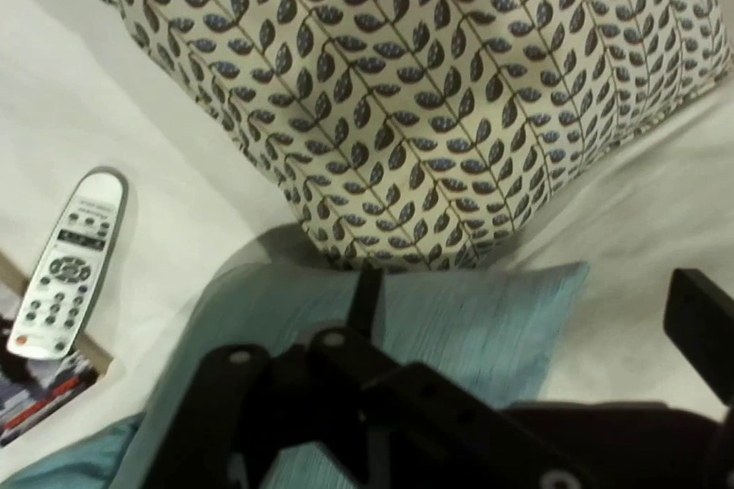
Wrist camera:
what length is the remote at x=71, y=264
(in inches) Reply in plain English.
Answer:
7.0 inches or so.
